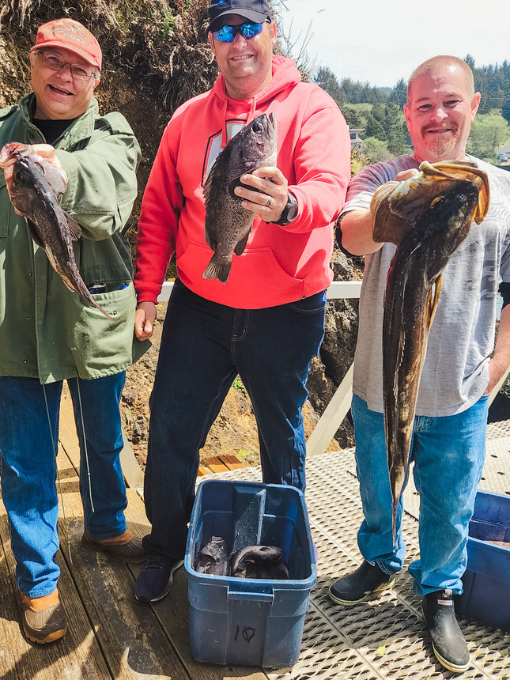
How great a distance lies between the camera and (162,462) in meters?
2.47

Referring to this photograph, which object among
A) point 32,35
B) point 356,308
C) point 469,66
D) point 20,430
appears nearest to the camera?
point 469,66

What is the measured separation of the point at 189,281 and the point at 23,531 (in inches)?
49.2

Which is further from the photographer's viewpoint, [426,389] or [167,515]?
[167,515]

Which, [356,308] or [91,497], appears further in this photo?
[356,308]

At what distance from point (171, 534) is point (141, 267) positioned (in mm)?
1240

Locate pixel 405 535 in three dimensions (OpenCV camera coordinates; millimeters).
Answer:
(825, 1074, 3072)

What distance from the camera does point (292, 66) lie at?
7.25ft

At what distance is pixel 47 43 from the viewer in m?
1.98

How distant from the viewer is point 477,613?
248 centimetres

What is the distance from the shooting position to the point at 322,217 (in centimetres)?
182

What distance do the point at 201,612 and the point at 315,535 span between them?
1.11 m

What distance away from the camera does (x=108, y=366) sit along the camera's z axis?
235 cm

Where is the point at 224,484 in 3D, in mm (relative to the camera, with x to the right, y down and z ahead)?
(-142, 676, 2597)

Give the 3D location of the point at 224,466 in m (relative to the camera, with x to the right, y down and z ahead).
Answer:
(-0.22, 0.91, 3.97)

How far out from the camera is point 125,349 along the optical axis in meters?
2.41

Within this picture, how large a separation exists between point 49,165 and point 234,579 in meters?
1.56

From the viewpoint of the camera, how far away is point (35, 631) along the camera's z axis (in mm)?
2256

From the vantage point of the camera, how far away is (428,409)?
7.02 ft

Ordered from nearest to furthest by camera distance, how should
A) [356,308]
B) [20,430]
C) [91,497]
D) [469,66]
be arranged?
[469,66] < [20,430] < [91,497] < [356,308]

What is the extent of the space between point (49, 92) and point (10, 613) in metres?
2.21

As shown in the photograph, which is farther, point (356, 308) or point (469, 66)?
point (356, 308)

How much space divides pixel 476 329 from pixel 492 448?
223 centimetres
